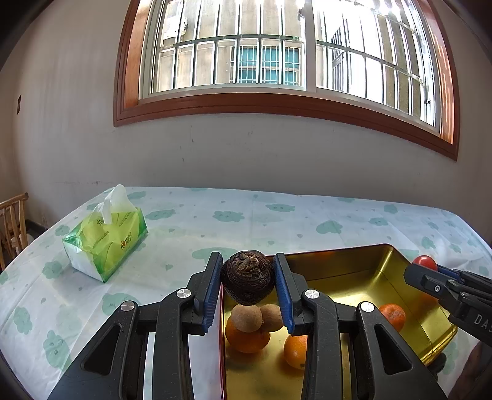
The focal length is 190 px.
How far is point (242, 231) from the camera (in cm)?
33.9
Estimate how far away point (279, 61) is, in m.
0.625
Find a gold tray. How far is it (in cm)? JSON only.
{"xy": [354, 275], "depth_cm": 23.0}
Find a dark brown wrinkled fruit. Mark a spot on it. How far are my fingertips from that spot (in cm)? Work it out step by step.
Where the fingertips would meet: at (247, 258), depth ≈ 13.1 cm
Dark brown wrinkled fruit: at (246, 275), depth ≈ 10.4 cm
Forward = object depth − fingertip depth = 10.4 − 13.1 = -2.7 cm
Right of the fingertips ≈ 0.0 cm
Down from the fingertips ≈ 0.4 cm
Straight-line distance = √(forward² + right² + down²) = √((-2.7)² + 0.0² + 0.4²) = 2.7 cm
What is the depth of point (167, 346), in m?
0.047
